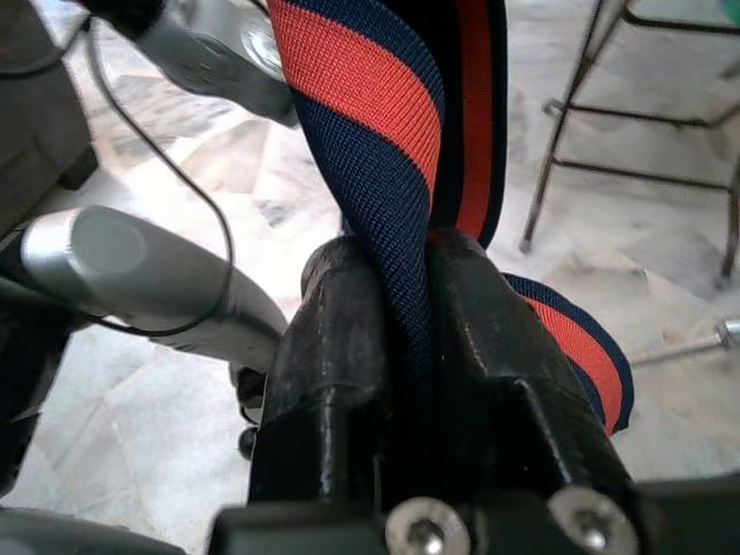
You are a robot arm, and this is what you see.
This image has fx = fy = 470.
So how far away from us is the point at <50, 340> in this picture?
Answer: Roughly 320 mm
Let me check the distance from the point at <208, 463> to the point at <701, 272>.
Answer: Roughly 1178 mm
Is the point at <16, 323> further away from the camera than the point at <680, 308>? Return a boolean.
Answer: False
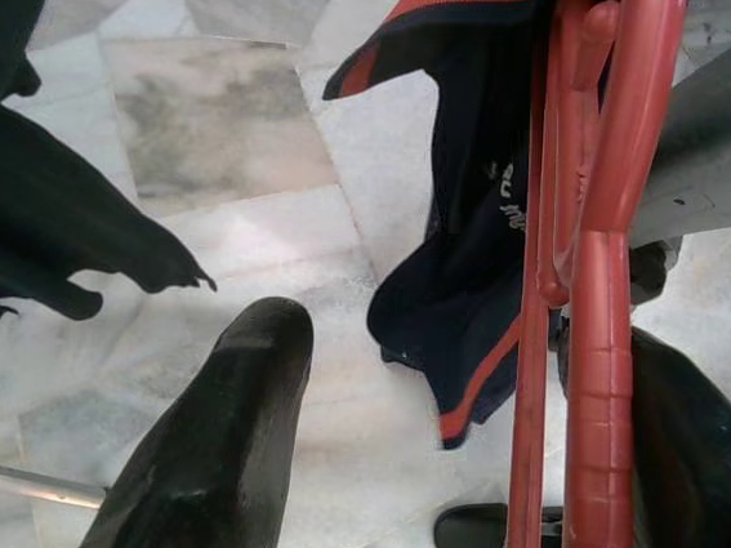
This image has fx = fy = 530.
So how far away from us is the point at <168, 75> in this picture?
Answer: Roughly 930 mm
Let me check the distance from the point at <224, 21> to the point at <255, 166>.
Answer: Roughly 312 mm
Is the point at <19, 375> further away from the camera than the point at <634, 112>? Return a boolean.
Answer: True
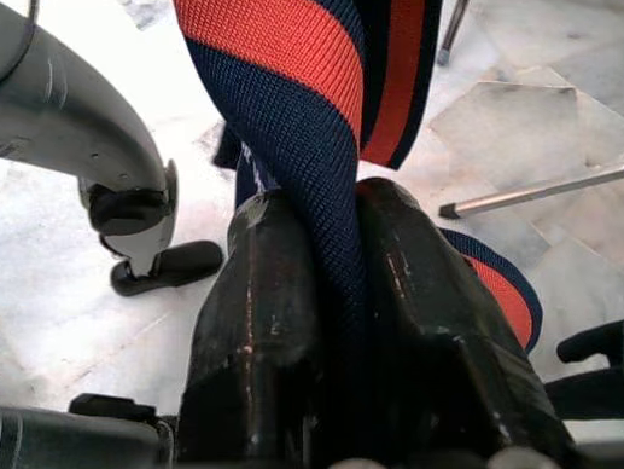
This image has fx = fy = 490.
So how far away from us is the point at <52, 395> in this picture?
Answer: Roughly 753 mm
Let me check the distance from the point at <156, 355> to the point at <118, 126>.
Answer: Roughly 492 mm
Is the point at <118, 126> further away from the camera than the point at <29, 345>? Return a boolean.
Answer: False
